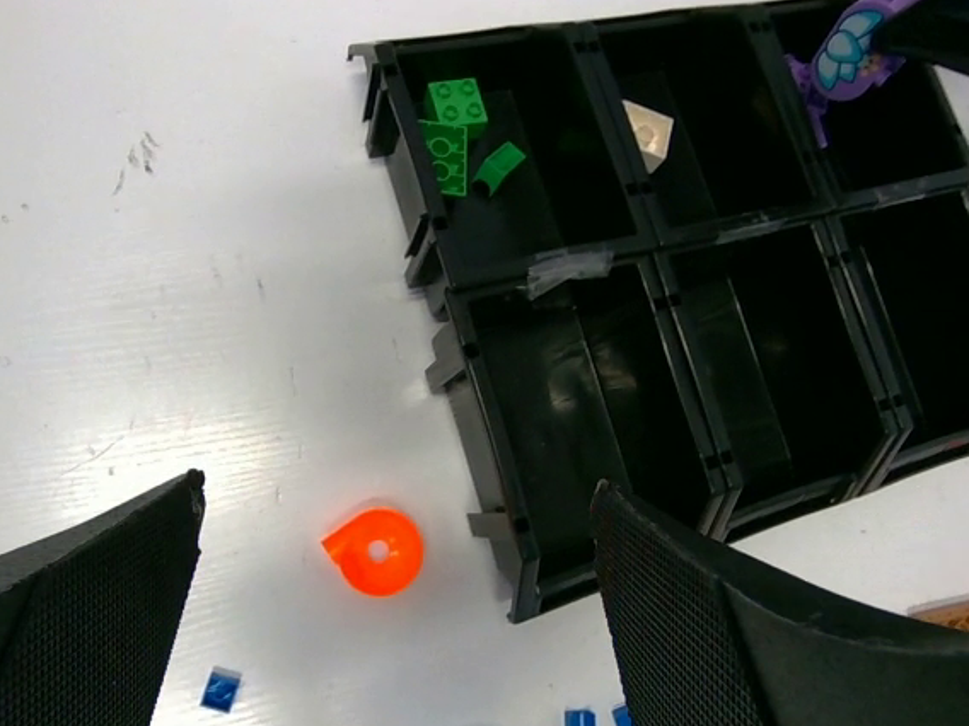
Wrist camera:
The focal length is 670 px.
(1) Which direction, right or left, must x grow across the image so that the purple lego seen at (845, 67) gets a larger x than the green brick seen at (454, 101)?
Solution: right
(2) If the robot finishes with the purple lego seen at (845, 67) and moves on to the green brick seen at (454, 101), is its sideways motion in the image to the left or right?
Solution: left
